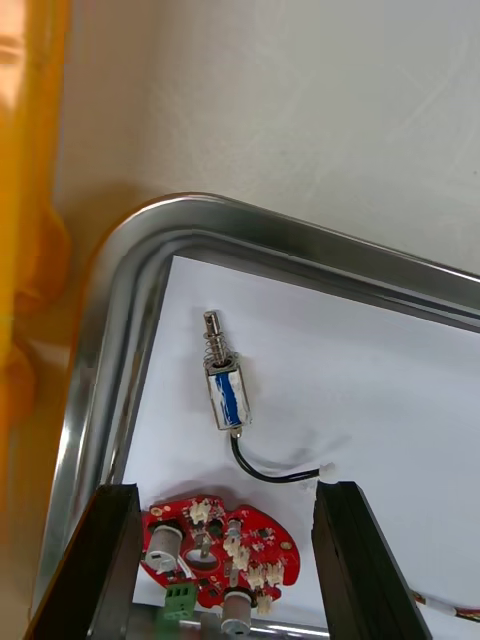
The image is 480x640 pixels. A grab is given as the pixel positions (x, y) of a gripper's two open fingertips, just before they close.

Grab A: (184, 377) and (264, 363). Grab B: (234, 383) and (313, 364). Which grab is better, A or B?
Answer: A

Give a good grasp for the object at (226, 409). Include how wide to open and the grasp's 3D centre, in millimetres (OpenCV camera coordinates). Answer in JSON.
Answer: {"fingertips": [[181, 375], [264, 358]], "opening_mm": 38, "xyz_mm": [-4, 25, 176]}

